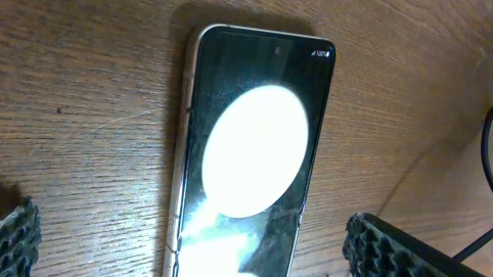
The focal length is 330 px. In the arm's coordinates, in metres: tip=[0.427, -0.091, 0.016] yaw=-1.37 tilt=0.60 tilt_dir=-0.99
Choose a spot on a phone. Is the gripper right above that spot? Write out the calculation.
Phone: pixel (258, 71)
Spot straight below the gripper: (151, 186)
Error right in the picture ≈ 0.039 m
Error up in the picture ≈ 0.041 m
Picture right, in the arm's axes = (cos(yaw), sin(yaw)) = (cos(-1.37), sin(-1.37)) = (0.199, -0.980)
Picture up, in the arm's axes = (-sin(yaw), cos(yaw)) = (0.980, 0.199)
Move = error right · picture right + error up · picture up = 0.039 · (0.199, -0.980) + 0.041 · (0.980, 0.199) = (0.048, -0.030) m
Goal = tip + move = (0.427, -0.091) + (0.048, -0.030) = (0.475, -0.121) m
Length of the move = √(0.048² + (-0.030)²) = 0.057 m
Lined up (within 0.02 m)? 0.057 ≥ 0.02, so no
